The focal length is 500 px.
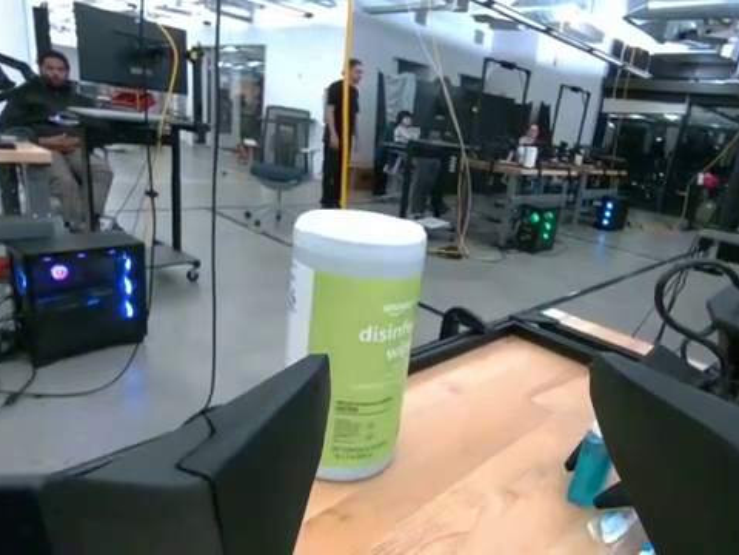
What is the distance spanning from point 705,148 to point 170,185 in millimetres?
5248

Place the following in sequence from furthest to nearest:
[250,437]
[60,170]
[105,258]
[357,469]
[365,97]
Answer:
[365,97], [60,170], [105,258], [357,469], [250,437]

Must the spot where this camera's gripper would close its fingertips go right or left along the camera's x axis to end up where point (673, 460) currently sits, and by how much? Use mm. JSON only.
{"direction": "right", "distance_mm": 28}

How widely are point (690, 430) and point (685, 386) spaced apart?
0.047 feet

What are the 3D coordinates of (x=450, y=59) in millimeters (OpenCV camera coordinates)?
(944, -2528, 5735)

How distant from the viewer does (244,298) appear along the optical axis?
124.38 inches

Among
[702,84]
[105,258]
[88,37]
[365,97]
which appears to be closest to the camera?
[105,258]

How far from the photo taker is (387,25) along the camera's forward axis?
19.335 ft

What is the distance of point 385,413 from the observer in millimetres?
418

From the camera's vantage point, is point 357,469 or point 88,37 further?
point 88,37

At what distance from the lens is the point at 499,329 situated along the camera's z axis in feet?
2.451

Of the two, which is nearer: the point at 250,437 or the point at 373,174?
the point at 250,437

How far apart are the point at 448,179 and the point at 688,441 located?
518.6 cm

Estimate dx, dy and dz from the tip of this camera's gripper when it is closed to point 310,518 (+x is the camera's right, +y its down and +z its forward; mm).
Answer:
(-65, 167, 281)

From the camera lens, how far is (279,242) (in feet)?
14.650

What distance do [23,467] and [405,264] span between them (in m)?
1.788

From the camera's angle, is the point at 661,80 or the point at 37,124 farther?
the point at 661,80

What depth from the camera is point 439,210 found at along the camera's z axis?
16.880 feet

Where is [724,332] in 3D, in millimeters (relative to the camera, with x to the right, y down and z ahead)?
(280, 43, 369)

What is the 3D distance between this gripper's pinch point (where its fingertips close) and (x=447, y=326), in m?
0.666

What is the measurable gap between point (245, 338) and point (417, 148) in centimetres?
282.0

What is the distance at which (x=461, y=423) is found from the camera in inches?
20.87

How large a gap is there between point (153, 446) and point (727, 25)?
6.268 meters

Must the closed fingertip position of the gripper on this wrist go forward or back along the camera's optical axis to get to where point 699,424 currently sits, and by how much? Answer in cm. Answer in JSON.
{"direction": "back", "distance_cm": 4.0}

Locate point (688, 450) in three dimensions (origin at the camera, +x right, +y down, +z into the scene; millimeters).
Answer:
(48, 26, 71)

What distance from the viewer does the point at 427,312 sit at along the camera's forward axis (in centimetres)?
315.3

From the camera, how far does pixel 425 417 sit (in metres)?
0.538
